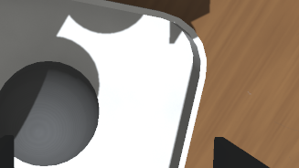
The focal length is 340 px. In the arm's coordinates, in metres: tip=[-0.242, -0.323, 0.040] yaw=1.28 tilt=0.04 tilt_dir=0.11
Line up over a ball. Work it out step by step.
Ball: at (47, 112)
Going straight down, the gripper lands at: (111, 84)
Gap right in the picture ≈ -0.038 m
Gap up in the picture ≈ 0.000 m
Picture right, in the arm's axes = (cos(yaw), sin(yaw)) = (cos(1.28), sin(1.28)) = (0.287, 0.958)
Picture up, in the arm's axes = (-sin(yaw), cos(yaw)) = (-0.958, 0.287)
Move = gap right * picture right + gap up * picture up = -0.038 * (0.287, 0.958) + 0.000 * (-0.958, 0.287) = (-0.011, -0.036) m
Goal = tip + move = (-0.242, -0.323) + (-0.011, -0.036) = (-0.253, -0.359) m
Distance to move = sqrt((-0.011)^2 + (-0.036)^2) = 0.038 m
Lined up before moving (within 0.02 m)? 0.038 >= 0.02, so no
